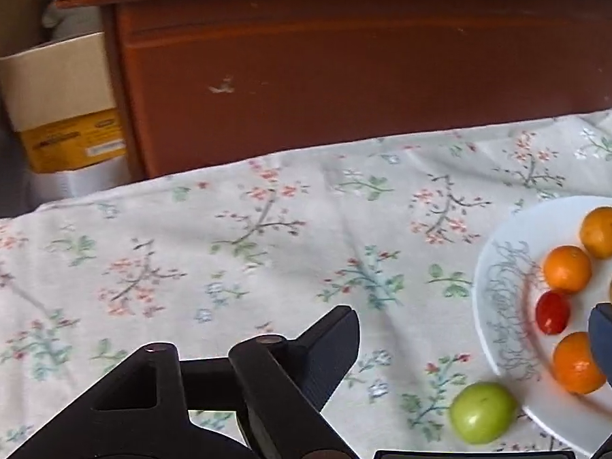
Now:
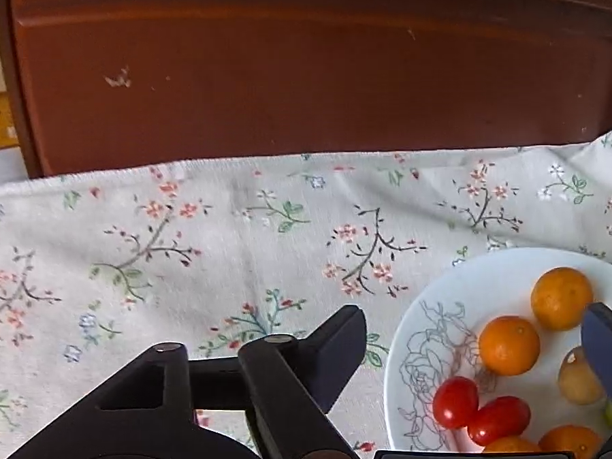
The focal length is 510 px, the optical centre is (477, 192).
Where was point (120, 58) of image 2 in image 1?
[222, 70]
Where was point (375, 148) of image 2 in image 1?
[436, 128]
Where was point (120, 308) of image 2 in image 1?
[243, 273]
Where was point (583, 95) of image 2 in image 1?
[603, 69]
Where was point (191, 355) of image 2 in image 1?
[312, 302]
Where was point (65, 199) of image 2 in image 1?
[174, 194]
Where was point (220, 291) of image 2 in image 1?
[326, 251]
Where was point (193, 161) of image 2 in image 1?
[288, 151]
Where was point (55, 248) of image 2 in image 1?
[173, 234]
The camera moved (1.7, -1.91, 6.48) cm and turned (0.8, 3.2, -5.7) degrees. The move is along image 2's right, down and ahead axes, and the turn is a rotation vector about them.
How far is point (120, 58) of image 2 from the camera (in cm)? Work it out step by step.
In image 1: (222, 70)
Lens distortion: too large to triangulate
Depth by eye ≈ 20.0 cm
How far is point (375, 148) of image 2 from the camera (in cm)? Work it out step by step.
In image 1: (436, 128)
Lens distortion: small
With the camera's turn undone = (436, 128) rotated by (-0.8, -3.2, 5.7) degrees = (414, 130)
Parallax in x = 414 - 375 = 39 px
Pixels from centre = 414 - 477 = -63 px
Depth = (focal length × move right - pixels from centre × move ahead) / parallax = (510 × 1.7 - (-63) × 6.48) / 39 = (867 - (-408.24)) / 39 = 1275.24 / 39 = 32.7 cm
